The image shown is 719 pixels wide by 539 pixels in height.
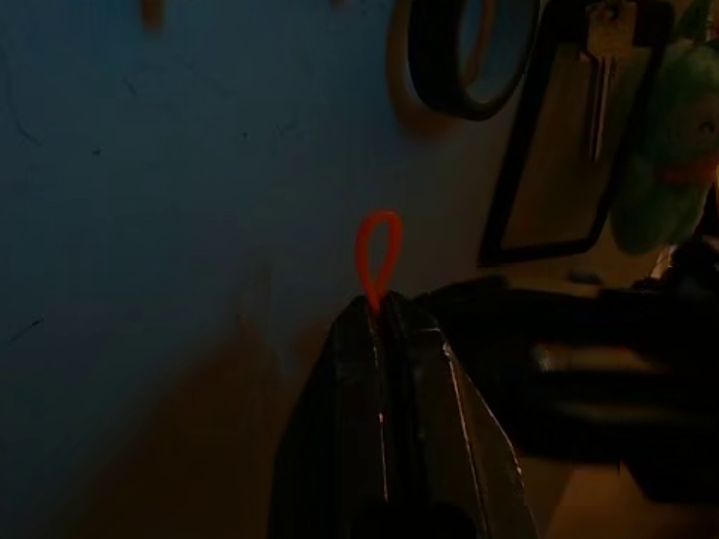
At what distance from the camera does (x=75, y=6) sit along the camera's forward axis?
91 millimetres

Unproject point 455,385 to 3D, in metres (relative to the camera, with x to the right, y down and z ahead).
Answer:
(0.013, 0.015, 0.082)

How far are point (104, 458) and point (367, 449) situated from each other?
0.307 feet

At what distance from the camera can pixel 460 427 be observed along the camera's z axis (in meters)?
0.07

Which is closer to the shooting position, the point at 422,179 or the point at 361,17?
the point at 361,17

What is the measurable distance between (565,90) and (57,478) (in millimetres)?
198

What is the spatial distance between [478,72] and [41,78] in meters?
0.11

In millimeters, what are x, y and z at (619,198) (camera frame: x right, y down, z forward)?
(117, -32, 275)

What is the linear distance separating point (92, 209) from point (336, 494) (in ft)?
0.24

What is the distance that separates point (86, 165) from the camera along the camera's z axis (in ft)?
0.34

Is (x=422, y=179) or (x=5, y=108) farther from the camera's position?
(x=422, y=179)

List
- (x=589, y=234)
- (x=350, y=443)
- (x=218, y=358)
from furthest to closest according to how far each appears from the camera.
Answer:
(x=589, y=234)
(x=218, y=358)
(x=350, y=443)

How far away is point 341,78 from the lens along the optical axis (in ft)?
0.46

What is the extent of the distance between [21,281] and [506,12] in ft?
0.43

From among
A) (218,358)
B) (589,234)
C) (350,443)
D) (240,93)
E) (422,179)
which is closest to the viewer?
(350,443)

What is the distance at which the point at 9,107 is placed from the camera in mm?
91

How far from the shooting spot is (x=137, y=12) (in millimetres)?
99

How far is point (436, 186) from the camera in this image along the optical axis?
193 mm

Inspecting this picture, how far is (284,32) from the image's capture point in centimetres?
12.3

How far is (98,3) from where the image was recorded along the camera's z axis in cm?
9.3

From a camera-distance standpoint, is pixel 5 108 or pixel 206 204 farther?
pixel 206 204

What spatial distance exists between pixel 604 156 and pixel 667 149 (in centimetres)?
3.0

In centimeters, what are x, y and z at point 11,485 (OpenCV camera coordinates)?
(-7.4, 4.6, 12.4)
